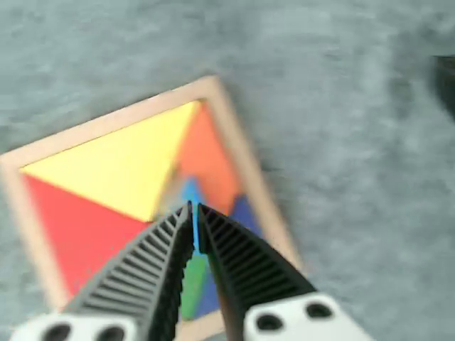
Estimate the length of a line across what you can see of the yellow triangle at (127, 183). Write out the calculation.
Actual span ≈ 4.3 cm
Edge pixels: (109, 134), (142, 220)
Span in pixels = √((142 − 109)² + (220 − 134)²) = 92 px
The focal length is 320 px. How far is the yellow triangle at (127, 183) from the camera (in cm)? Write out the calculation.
Distance = focal length × actual span ÷ span in pixels = 320 × 4.3 ÷ 92 = 15.0 cm
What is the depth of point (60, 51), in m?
0.152
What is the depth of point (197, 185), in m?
0.153
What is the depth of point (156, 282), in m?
0.086
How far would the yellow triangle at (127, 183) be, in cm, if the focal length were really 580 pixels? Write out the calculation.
Distance = focal length × actual span ÷ span in pixels = 580 × 4.3 ÷ 92 = 27.1 cm
